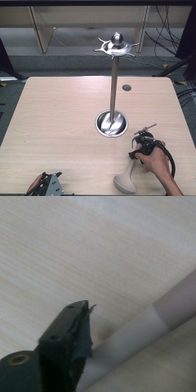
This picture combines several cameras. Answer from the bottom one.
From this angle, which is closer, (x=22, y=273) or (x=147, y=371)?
(x=147, y=371)

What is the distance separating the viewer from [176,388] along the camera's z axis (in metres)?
0.109

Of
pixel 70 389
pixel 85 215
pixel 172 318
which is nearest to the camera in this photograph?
pixel 70 389

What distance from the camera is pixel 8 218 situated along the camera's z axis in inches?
5.49

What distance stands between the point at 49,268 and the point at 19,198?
0.151 ft

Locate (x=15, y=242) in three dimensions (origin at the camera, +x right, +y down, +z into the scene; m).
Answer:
(-0.047, -0.030, 0.138)

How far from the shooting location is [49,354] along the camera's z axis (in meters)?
0.067

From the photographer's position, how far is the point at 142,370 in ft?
0.375

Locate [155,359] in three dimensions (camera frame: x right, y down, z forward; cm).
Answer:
(3.1, 3.5, 11.3)

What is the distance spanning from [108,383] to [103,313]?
0.038 meters

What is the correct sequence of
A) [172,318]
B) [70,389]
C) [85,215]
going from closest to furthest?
[70,389], [172,318], [85,215]

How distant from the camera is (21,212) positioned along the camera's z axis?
0.451 ft

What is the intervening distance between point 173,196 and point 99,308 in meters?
0.073

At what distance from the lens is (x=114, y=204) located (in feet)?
0.404

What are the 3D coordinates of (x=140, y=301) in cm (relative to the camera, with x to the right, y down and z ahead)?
(2.3, 0.4, 11.7)

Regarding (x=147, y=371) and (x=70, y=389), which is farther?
(x=147, y=371)

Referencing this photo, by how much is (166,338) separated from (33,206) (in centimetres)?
10.7

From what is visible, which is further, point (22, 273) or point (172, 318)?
point (22, 273)

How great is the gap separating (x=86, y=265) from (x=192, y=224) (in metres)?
0.061

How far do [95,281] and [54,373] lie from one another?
65mm

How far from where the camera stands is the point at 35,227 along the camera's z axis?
5.30 inches

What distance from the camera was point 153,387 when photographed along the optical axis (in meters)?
0.113

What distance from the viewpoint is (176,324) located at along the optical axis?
0.342 ft
